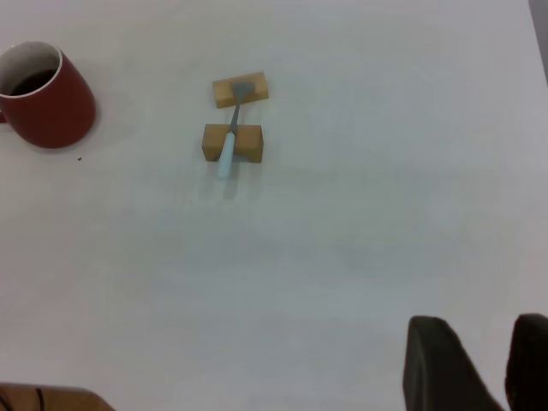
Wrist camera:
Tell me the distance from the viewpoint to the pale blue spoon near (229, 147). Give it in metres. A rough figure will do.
0.53 metres
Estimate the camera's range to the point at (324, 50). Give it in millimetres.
640 millimetres
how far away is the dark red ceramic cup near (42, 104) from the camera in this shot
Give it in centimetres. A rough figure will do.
54 centimetres
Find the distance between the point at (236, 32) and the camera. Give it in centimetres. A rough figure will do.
66 centimetres
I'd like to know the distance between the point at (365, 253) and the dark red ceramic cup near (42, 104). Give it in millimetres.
359 millimetres
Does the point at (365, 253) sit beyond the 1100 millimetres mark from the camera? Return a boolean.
False
